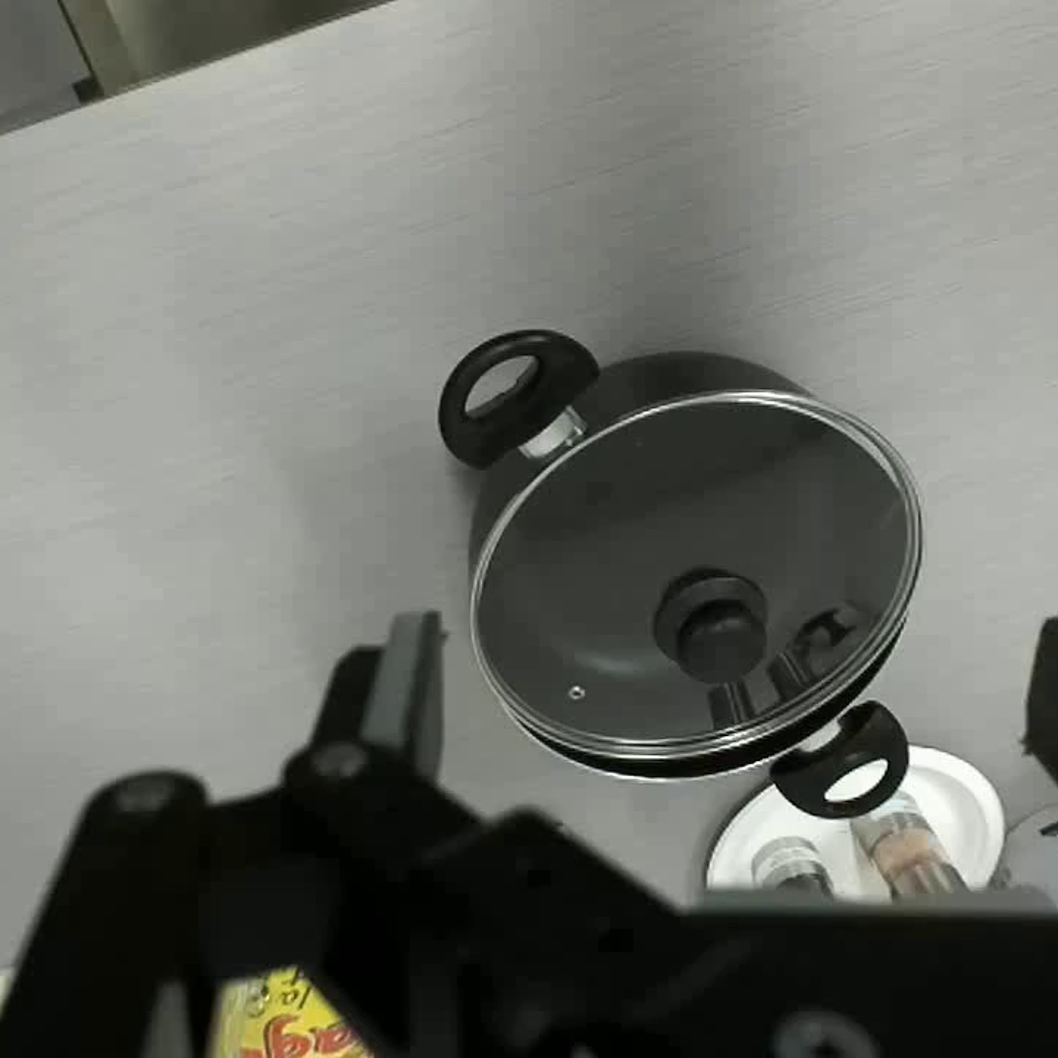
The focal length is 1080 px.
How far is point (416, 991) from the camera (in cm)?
10.0
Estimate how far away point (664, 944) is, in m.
0.084
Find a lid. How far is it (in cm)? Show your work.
Pixel: (603, 567)
Edges: (472, 584), (914, 584)
Apparent size = 914 - 472 = 442 px
Physical size ~ 23.5 cm
Distance from the camera = focal length * physical size / apparent size = 1080 * 23.5 / 442 = 57.4 cm
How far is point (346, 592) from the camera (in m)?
0.684
